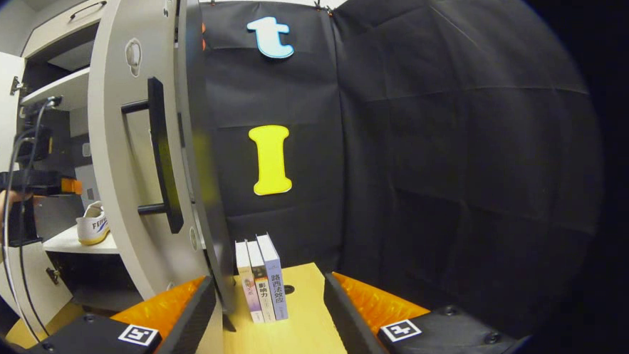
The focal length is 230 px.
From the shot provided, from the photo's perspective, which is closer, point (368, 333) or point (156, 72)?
point (368, 333)

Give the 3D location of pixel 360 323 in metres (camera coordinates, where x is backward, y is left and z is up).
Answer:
(-0.083, -0.026, -0.075)

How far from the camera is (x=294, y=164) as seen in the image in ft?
3.21

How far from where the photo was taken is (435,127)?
649 millimetres

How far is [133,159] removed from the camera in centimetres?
14.7

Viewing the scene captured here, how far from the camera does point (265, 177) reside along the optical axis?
93.2 centimetres

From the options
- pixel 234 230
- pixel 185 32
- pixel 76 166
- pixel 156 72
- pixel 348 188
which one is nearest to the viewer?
pixel 156 72

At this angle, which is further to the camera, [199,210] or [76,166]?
[76,166]

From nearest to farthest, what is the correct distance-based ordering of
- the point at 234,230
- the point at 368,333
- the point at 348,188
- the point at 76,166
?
1. the point at 368,333
2. the point at 76,166
3. the point at 234,230
4. the point at 348,188

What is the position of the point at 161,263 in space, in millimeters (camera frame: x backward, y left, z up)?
(-166, 140, -96)

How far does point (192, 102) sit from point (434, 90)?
695 mm

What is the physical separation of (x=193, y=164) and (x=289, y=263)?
2.846ft

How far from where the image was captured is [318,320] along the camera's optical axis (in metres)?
0.50

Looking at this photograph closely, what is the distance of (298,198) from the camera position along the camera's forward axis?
1011 millimetres

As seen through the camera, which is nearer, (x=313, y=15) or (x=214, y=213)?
(x=214, y=213)

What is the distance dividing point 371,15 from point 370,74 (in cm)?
33.0

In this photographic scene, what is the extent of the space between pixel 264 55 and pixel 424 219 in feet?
3.20

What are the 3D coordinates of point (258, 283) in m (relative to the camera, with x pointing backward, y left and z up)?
(-0.486, 0.122, -0.296)

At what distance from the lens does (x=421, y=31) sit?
0.57 metres

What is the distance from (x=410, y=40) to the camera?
62.7 centimetres

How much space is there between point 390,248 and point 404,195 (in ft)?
0.87

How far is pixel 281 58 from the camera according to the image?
88.1 cm

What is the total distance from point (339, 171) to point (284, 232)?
1.344 ft
